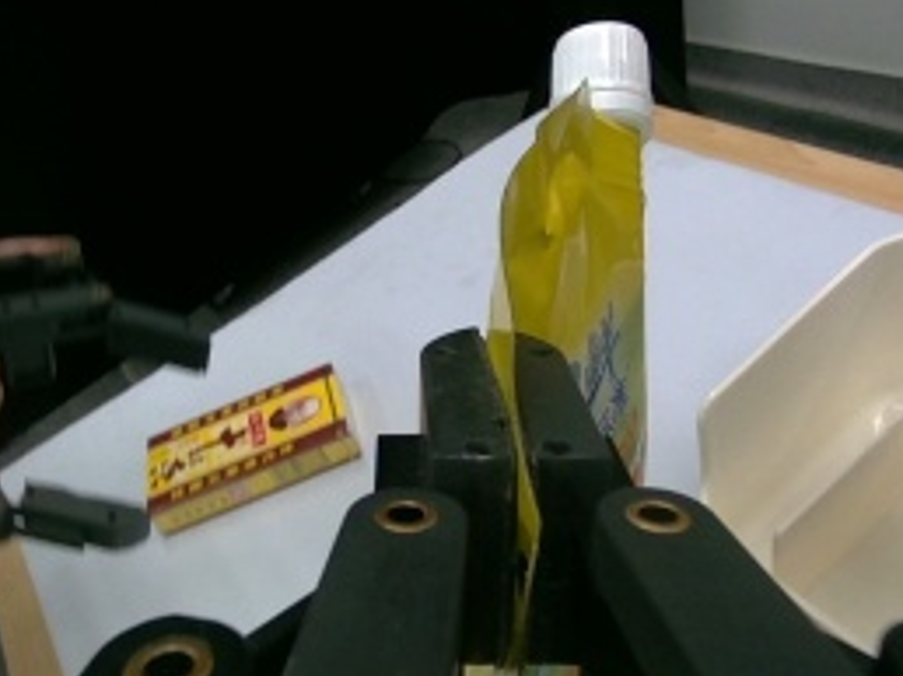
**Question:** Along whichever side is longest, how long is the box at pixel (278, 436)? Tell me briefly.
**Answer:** It comes to about 4.7in.

